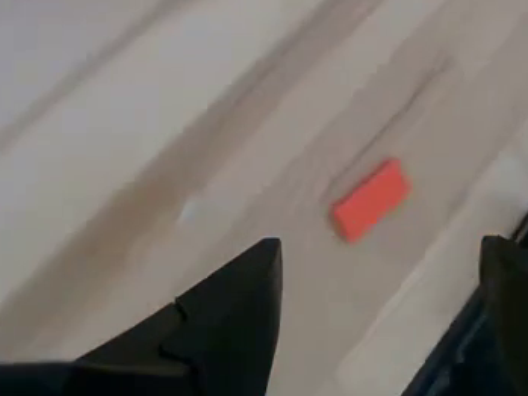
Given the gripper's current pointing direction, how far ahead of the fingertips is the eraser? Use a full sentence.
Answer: The eraser lies ahead of the gripper tips, along the gripper axis, by 5.4 inches.
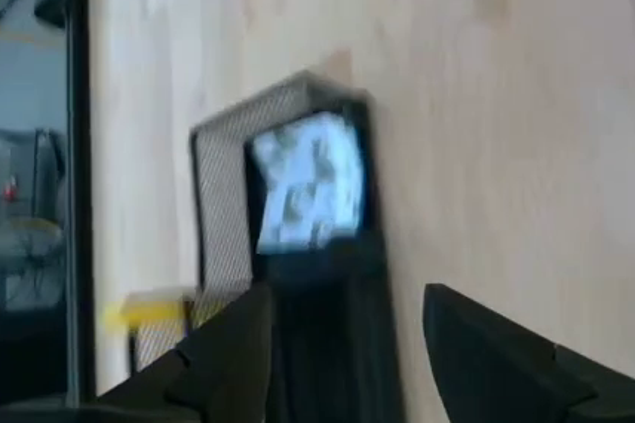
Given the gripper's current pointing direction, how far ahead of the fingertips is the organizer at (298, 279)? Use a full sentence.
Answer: The organizer at (298, 279) lies ahead of the gripper tips, along the gripper axis, by 5.0 inches.
